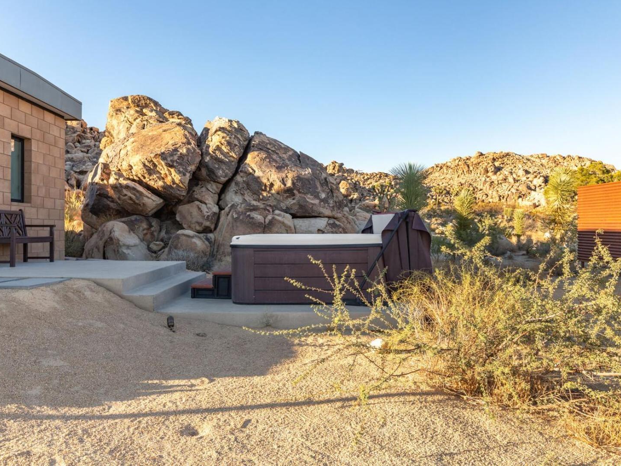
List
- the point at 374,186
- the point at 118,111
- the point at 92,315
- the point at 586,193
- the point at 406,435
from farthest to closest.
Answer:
1. the point at 374,186
2. the point at 118,111
3. the point at 586,193
4. the point at 92,315
5. the point at 406,435

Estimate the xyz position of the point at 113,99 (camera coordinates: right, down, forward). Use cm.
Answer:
(-697, -471, 1467)

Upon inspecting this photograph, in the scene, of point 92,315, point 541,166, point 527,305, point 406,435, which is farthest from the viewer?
point 541,166

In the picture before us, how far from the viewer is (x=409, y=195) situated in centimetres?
1164

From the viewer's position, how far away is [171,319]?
162 inches

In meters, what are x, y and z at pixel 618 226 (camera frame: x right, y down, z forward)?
(6.16, -0.13, 8.08)

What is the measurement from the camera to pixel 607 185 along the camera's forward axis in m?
8.47

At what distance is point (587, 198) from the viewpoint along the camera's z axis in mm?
9069

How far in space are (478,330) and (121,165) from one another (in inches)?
371

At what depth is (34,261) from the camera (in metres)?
6.94

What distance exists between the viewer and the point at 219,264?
8402 mm

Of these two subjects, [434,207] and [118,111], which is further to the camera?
[434,207]

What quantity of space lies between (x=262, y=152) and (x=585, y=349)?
8.93m

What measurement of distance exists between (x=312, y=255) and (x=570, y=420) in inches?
114

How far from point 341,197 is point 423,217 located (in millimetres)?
5815

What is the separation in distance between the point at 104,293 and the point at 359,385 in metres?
3.06

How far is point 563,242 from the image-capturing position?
10368mm

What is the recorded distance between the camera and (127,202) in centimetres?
963

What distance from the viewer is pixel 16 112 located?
6.79 m

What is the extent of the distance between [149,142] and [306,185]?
3966mm

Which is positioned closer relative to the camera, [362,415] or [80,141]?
[362,415]

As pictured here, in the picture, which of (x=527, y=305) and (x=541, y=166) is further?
(x=541, y=166)

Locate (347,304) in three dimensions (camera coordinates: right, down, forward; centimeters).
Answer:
(43, 82, 471)
